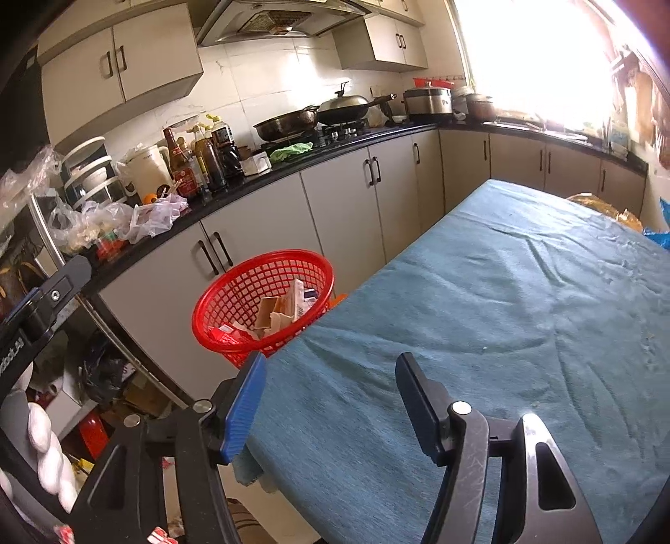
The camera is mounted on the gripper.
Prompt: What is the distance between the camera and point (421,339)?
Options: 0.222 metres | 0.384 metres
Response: 0.222 metres

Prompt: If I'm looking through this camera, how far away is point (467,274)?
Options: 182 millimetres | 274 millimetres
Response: 274 millimetres

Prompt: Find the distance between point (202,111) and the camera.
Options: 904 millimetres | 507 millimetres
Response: 904 millimetres

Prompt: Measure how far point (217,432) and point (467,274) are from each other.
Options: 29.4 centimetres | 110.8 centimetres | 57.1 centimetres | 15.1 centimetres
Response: 29.4 centimetres

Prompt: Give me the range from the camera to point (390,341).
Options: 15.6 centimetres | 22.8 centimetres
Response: 22.8 centimetres

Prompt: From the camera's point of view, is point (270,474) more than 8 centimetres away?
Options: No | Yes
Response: Yes

